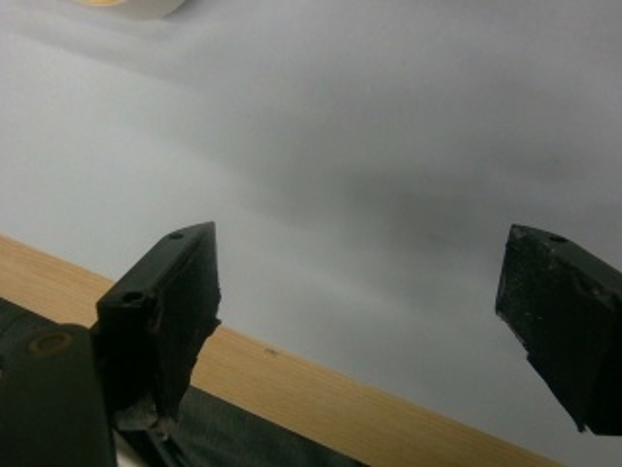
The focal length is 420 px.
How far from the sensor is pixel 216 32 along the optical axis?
0.14 metres

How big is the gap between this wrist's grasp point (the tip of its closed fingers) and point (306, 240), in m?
0.04

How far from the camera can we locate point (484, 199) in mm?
128

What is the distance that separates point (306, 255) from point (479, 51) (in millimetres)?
82

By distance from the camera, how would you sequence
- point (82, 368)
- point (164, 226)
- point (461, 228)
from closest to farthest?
point (82, 368)
point (461, 228)
point (164, 226)

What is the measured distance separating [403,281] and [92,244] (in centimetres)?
12.1

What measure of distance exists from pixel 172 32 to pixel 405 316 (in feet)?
0.41

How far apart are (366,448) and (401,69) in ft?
0.46

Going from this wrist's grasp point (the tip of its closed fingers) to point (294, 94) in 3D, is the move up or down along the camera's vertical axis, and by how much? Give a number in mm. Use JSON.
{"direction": "up", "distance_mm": 53}

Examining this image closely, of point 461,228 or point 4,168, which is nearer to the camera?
point 461,228

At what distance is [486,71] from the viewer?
121 millimetres

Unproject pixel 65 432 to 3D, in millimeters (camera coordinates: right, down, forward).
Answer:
(-28, 23, 48)

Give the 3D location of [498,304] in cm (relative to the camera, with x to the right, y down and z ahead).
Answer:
(4.8, 1.8, 10.7)

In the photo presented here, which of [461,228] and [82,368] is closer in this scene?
[82,368]

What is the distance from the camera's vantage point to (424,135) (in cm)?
12.8

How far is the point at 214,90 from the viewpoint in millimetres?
142

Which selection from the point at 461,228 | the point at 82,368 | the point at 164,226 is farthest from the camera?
the point at 164,226

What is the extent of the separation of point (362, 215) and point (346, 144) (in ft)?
0.08

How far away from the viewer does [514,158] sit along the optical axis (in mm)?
124

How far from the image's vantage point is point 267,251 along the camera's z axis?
0.491 feet

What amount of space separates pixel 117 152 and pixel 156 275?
0.10m

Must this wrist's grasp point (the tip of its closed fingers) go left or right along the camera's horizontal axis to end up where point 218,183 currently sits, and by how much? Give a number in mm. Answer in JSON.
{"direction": "left", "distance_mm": 43}

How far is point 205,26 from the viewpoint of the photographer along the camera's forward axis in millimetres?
138

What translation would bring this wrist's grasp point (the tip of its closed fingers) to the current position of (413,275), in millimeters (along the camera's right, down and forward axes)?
(23, 5, 26)

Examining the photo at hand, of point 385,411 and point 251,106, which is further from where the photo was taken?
point 385,411

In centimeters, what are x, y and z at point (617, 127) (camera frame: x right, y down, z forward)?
(8.5, -2.9, 11.5)

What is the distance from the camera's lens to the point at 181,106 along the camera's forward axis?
146mm
